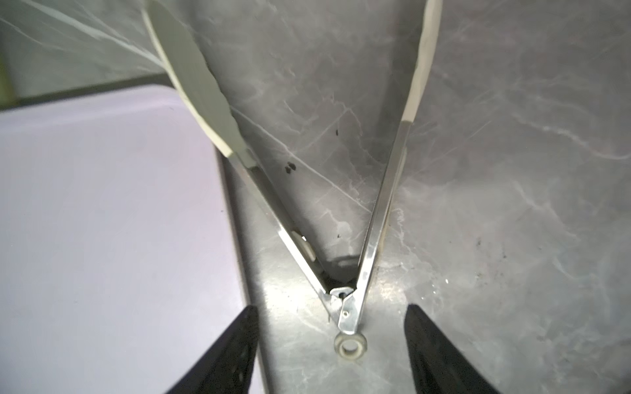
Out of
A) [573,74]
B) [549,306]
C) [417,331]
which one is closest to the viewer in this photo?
[417,331]

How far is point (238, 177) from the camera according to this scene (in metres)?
0.159

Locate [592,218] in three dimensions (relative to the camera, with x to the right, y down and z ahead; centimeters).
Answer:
(18.8, 1.9, 15.8)

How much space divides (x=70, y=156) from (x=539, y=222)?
0.338m

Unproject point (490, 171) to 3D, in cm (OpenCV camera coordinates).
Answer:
(11.2, -1.2, 15.6)

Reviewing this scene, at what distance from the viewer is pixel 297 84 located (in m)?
0.151

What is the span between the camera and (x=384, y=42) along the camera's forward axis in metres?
0.146

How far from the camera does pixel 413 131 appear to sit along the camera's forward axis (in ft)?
0.503

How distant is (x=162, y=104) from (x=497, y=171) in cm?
23.5

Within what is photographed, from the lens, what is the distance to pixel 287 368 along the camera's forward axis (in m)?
0.179

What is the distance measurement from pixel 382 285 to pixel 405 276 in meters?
0.019

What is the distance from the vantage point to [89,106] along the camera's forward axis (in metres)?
0.151

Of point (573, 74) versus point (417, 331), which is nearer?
point (417, 331)

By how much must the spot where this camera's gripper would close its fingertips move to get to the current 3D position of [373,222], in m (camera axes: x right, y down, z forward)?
(0.032, -0.029, 0.064)

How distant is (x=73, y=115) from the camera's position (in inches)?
6.05

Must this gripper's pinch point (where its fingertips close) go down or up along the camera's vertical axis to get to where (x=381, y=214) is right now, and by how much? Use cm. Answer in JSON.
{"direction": "up", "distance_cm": 3.4}

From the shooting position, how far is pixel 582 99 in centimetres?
14.8

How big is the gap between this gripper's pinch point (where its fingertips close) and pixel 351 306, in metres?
0.070

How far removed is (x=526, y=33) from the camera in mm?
144

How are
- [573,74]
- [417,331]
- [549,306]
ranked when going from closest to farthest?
[417,331] → [573,74] → [549,306]

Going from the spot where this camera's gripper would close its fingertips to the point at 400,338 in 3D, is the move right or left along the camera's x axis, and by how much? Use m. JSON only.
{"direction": "right", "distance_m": 0.056}

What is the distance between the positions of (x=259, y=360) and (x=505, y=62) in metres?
0.268

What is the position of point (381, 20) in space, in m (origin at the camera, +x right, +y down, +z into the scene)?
(0.033, -0.104, 0.145)

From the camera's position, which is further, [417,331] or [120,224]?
[120,224]

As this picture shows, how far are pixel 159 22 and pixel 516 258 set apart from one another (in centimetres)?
27.1

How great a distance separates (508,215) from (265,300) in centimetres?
18.9
